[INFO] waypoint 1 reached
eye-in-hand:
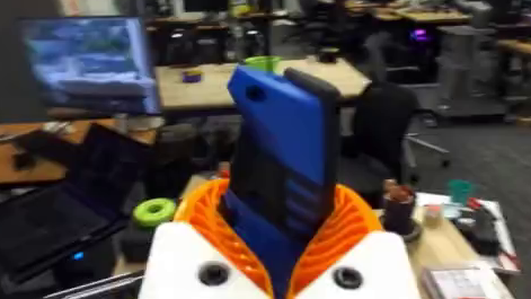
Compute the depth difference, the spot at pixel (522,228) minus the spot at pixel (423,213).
1.31 m
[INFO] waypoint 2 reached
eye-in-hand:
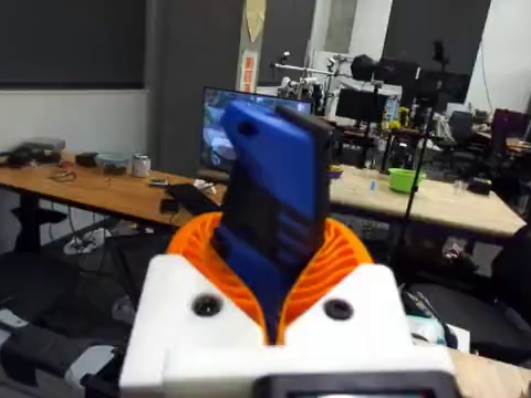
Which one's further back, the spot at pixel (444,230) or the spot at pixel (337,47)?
the spot at pixel (337,47)
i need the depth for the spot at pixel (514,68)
6.09 m
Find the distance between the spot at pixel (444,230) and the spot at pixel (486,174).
3.86 m
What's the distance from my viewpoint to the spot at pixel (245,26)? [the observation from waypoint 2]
2.94 m
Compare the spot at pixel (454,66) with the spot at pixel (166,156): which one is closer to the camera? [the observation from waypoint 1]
the spot at pixel (166,156)
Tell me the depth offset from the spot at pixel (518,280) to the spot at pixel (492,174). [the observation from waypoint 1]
0.94 m
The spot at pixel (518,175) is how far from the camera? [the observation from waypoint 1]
2.88 m
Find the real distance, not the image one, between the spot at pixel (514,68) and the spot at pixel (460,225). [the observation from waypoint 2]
5.35 m
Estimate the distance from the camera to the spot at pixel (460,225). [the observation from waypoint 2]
2.02 m
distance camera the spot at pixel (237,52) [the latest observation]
2.95 m
